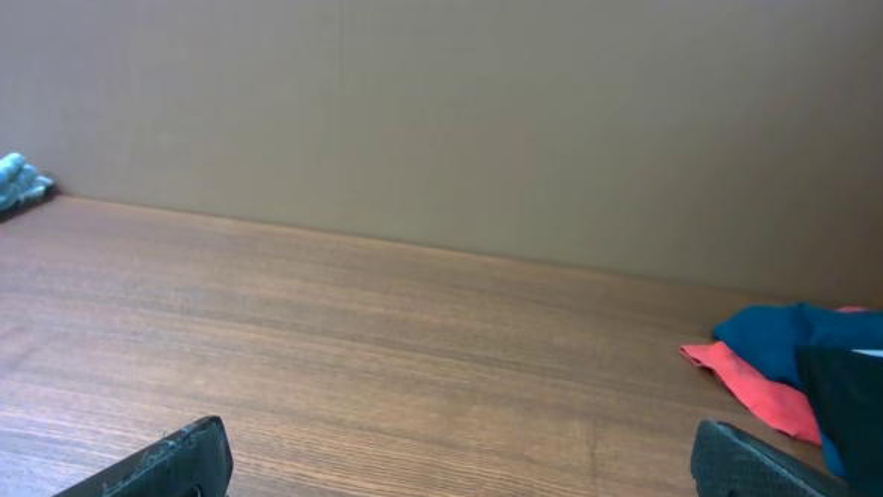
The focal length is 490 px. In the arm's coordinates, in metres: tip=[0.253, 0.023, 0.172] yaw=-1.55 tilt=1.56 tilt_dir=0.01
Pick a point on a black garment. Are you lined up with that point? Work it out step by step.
Black garment: at (882, 399)
Spot straight below the gripper: below the picture
Gap right in the picture ≈ 0.313 m
Gap up in the picture ≈ 0.202 m
Picture right, in the arm's axes = (cos(yaw), sin(yaw)) = (cos(-1.55), sin(-1.55)) = (0.021, -1.000)
Picture up, in the arm's axes = (-sin(yaw), cos(yaw)) = (1.000, 0.021)
Move = gap right · picture right + gap up · picture up = 0.313 · (0.021, -1.000) + 0.202 · (1.000, 0.021) = (0.209, -0.309) m
Goal = tip + move = (0.253, 0.023) + (0.209, -0.309) = (0.462, -0.286) m
Distance to move = √(0.209² + (-0.309)²) = 0.373 m
Lined up (within 0.02 m)? 0.373 ≥ 0.02, so no
